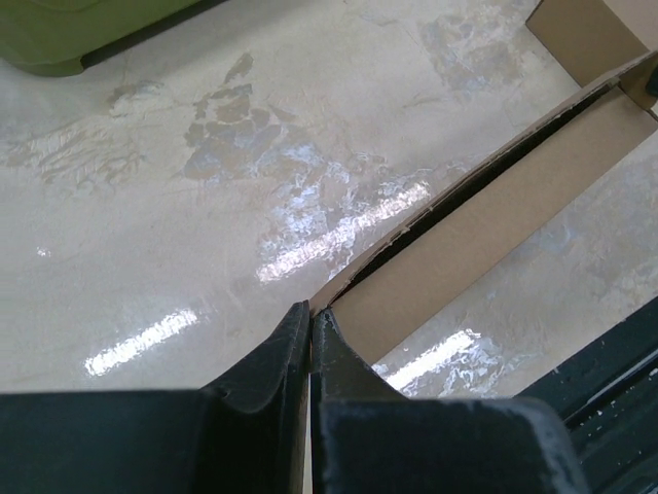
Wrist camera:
For this image, is the camera closer to pixel <374, 97> or not, when compared with pixel <151, 362>?
[A] Yes [B] No
[B] No

How far back from the lens is pixel <519, 393>?
[A] 0.294 meters [B] 0.464 meters
[A] 0.294 meters

Determine whether pixel <577, 447> is positioned at a distance of less than 0.2 meters from the camera.
[A] No [B] Yes
[A] No

how far away is pixel <594, 241> from the camera in this shot
[A] 0.324 meters [B] 0.224 meters [C] 0.676 meters [D] 0.468 meters
[A] 0.324 meters

How far is pixel <552, 226> from me, looking through this camera?
[A] 0.180 meters [B] 0.322 meters [C] 0.056 meters [D] 0.101 meters
[B] 0.322 meters

Does pixel <399, 192> fall at a range of less than 0.4 meters from the camera?
[A] Yes [B] No
[A] Yes

what is distance between pixel <594, 241> and pixel <519, 393>
[A] 0.291 meters [B] 0.032 meters [C] 0.066 meters [D] 0.139 meters
[D] 0.139 meters

